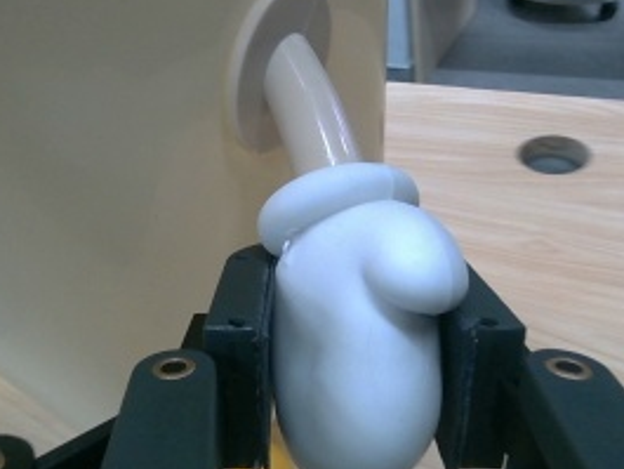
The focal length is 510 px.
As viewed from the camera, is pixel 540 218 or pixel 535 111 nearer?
pixel 540 218

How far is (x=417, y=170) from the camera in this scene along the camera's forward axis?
0.40 meters

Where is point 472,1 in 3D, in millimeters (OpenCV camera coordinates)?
(579, -845, 1894)

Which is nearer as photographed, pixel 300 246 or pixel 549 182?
pixel 300 246

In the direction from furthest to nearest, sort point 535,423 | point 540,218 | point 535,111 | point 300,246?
point 535,111, point 540,218, point 300,246, point 535,423

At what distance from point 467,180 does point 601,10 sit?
1.76 metres

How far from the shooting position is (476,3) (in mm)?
1951

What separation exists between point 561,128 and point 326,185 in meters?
0.38

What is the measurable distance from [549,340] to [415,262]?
233 millimetres

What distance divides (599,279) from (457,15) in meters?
1.72

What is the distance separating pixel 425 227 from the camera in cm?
8.2

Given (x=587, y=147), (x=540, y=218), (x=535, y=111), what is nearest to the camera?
(x=540, y=218)

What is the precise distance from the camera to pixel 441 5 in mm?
1626

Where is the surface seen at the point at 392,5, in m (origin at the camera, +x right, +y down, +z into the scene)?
(0.230, -0.659, 1.502)

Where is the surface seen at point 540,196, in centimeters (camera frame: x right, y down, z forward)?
(15.6, -2.6, 35.5)

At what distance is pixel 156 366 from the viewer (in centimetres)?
6.8

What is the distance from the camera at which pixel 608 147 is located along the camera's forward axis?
0.38 metres

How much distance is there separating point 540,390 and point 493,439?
0.058 feet

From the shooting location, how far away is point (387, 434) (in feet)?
0.25

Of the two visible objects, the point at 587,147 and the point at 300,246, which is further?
the point at 587,147

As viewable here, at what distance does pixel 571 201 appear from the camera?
1.141 ft

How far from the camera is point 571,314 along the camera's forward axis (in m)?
0.28
